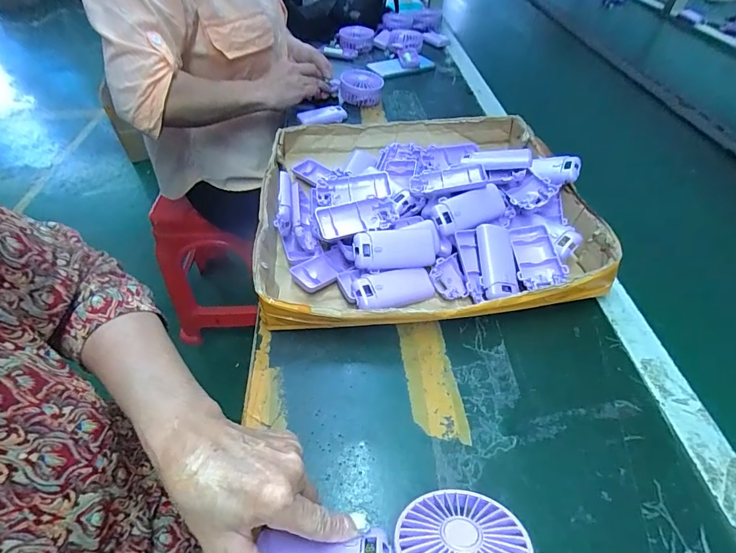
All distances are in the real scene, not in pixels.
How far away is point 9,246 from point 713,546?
551 millimetres

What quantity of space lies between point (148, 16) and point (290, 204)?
14.69 inches

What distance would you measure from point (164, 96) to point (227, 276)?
3.470ft

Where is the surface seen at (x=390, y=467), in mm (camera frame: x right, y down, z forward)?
(20, 164, 338)

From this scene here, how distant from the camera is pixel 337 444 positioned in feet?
1.150

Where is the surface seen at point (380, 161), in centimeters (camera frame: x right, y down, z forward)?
(2.1, -18.4, 62.9)

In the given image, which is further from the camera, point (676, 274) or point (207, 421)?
point (676, 274)

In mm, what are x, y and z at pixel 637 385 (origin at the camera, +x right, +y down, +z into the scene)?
(273, 110, 397)

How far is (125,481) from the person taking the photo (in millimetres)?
276

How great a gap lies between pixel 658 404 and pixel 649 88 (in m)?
0.950

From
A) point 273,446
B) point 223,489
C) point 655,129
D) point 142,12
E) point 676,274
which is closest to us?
point 223,489

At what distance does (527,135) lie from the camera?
60.3 cm

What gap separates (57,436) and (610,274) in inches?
19.72

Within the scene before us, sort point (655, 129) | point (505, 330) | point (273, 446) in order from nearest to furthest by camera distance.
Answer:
1. point (273, 446)
2. point (505, 330)
3. point (655, 129)

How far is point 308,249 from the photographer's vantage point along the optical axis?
1.601ft

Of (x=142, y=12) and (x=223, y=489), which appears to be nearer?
(x=223, y=489)

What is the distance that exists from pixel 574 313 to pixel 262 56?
2.405 ft

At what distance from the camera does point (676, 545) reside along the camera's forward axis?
306 millimetres

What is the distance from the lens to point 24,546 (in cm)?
19.8

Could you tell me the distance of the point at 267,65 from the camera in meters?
0.819

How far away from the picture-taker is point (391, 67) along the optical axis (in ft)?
3.278

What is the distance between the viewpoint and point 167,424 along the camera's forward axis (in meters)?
0.256
